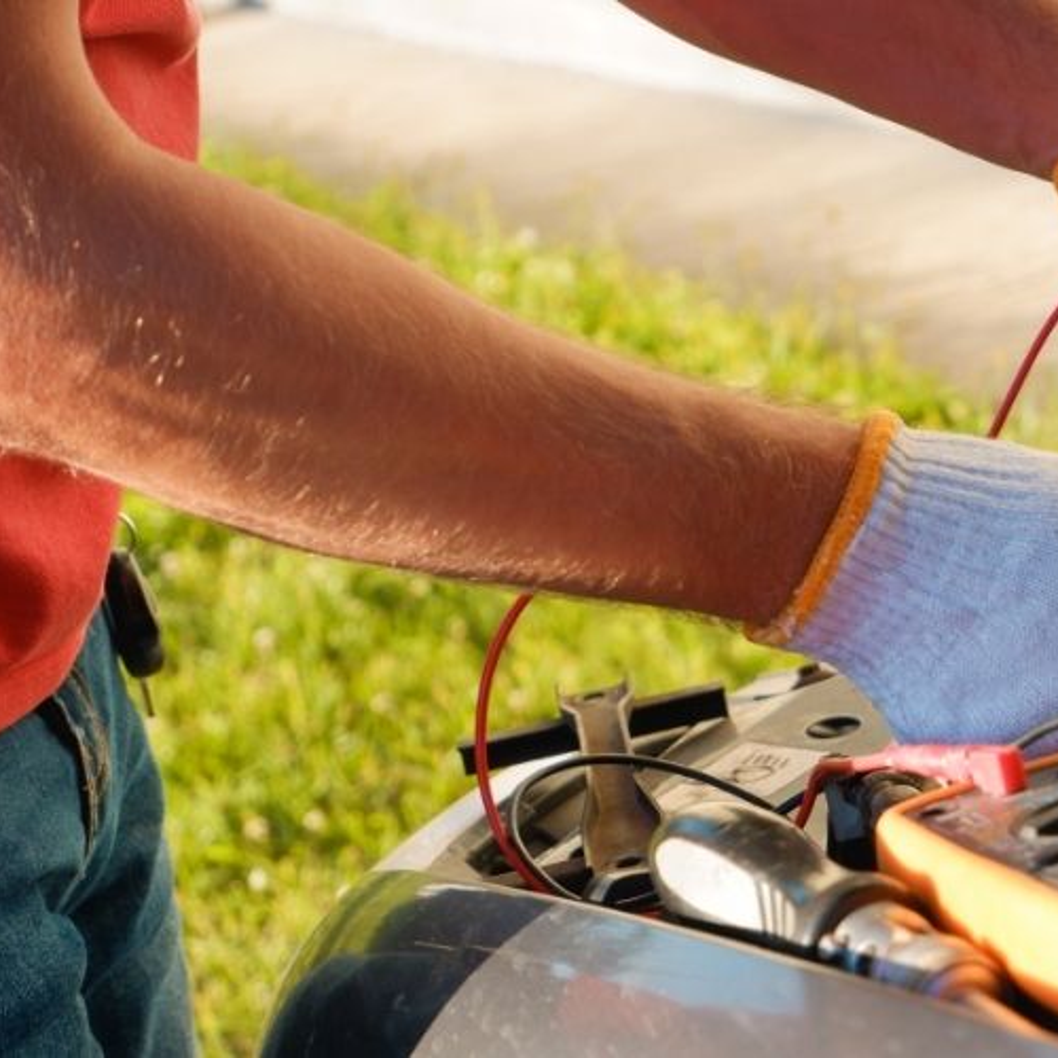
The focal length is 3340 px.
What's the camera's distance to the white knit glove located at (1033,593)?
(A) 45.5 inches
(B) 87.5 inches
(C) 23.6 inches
A

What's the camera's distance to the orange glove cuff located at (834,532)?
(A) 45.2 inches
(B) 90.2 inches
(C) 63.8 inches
A

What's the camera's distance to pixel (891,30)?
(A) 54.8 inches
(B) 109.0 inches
A

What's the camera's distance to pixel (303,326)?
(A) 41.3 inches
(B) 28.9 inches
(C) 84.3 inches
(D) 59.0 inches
A

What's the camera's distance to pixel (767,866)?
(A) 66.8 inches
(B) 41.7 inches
B

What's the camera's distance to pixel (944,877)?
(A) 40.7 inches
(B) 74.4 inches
A

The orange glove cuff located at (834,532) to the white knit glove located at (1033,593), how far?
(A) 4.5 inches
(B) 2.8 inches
B

